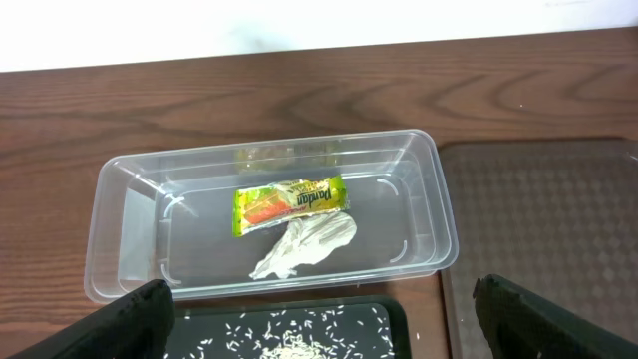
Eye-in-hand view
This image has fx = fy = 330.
Operator: How long is the green-and-yellow wrapper at its longest point? Use mm. Tell me briefly.
Robot: Estimated 133 millimetres.
Operator: From where this photo was taken, how far away is the green-and-yellow wrapper? Use mm. Answer in a sentence.
Robot: The depth is 373 millimetres.
